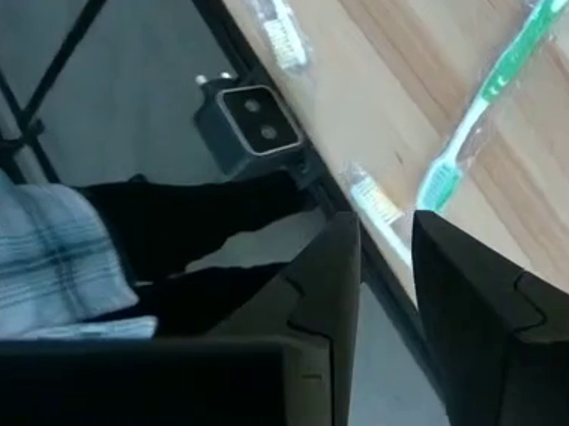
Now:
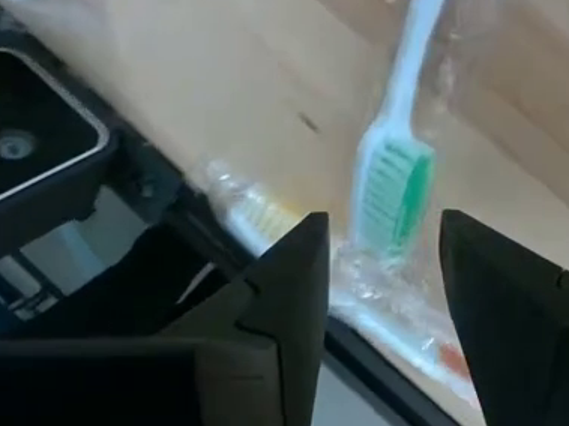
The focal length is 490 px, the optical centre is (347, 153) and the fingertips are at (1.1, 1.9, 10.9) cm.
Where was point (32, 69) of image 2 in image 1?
[274, 99]
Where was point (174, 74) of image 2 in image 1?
[342, 120]
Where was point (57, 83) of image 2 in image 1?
[284, 108]
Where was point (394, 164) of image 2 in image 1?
[444, 175]
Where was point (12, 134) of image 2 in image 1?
[267, 127]
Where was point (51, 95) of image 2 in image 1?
[280, 113]
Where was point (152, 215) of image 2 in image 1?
[302, 182]
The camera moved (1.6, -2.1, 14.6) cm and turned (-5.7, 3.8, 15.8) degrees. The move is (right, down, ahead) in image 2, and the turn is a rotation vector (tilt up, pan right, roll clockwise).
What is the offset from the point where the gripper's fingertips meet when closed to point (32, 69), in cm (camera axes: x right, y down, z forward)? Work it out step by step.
Match in image 1: (274, 99)
Lens distortion: small
With the camera's turn undone = (274, 99) rotated by (5.7, -3.8, -15.8) degrees = (220, 76)
Parallax in x = 220 - 32 = 188 px
Pixels from centre = 220 - 347 = -127 px
Depth = (focal length × move right - pixels from centre × move ahead) / parallax = (490 × 1.6 - (-127) × 14.6) / 188 = (784 - (-1854.2)) / 188 = 2638.2 / 188 = 14.0 cm
Right of the camera = (x - centre x) × depth / focal length = (32 - 347) × 14.0 / 490 = -9.0 cm
Down from the camera = (y - centre y) × depth / focal length = (69 - 153) × 14.0 / 490 = -2.4 cm
From the fingertips = (right, down, depth) - fingertips = (-9.0, -2.4, 14.0) - (1.1, 1.9, 10.9) = (-10.1, -4.3, 3.1) cm
Between the fingers? no
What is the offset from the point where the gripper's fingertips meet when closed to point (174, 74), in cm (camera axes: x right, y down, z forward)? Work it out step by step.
Match in image 1: (342, 120)
Lens distortion: small
With the camera's turn undone = (342, 120) rotated by (5.7, -3.8, -15.8) degrees = (294, 78)
Parallax in x = 294 - 174 = 120 px
Pixels from centre = 294 - 347 = -53 px
Depth = (focal length × move right - pixels from centre × move ahead) / parallax = (490 × 1.6 - (-53) × 14.6) / 120 = (784 - (-773.8)) / 120 = 1557.8 / 120 = 13.0 cm
Right of the camera = (x - centre x) × depth / focal length = (174 - 347) × 13.0 / 490 = -4.6 cm
Down from the camera = (y - centre y) × depth / focal length = (74 - 153) × 13.0 / 490 = -2.1 cm
From the fingertips = (right, down, depth) - fingertips = (-4.6, -2.1, 13.0) - (1.1, 1.9, 10.9) = (-5.7, -4.0, 2.1) cm
Between the fingers? no
